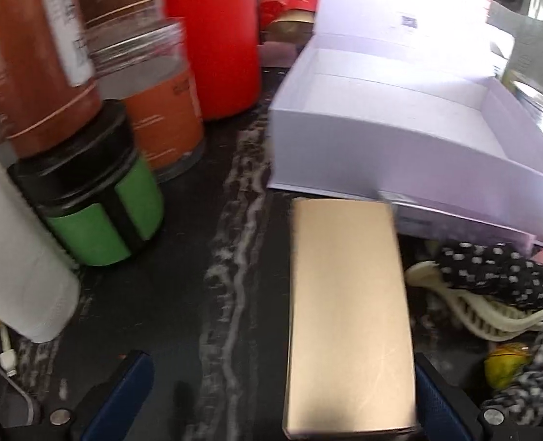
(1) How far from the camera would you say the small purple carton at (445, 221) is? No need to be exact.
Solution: roughly 13 cm
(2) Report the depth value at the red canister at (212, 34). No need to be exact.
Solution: roughly 20 cm
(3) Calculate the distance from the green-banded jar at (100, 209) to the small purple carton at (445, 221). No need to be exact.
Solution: roughly 17 cm
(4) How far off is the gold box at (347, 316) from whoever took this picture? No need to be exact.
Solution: roughly 10 cm
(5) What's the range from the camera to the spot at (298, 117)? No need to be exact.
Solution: roughly 16 cm
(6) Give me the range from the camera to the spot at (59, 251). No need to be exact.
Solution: roughly 14 cm
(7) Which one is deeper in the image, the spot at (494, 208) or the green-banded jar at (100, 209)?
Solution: the spot at (494, 208)
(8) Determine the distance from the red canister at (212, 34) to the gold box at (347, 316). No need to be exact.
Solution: roughly 22 cm
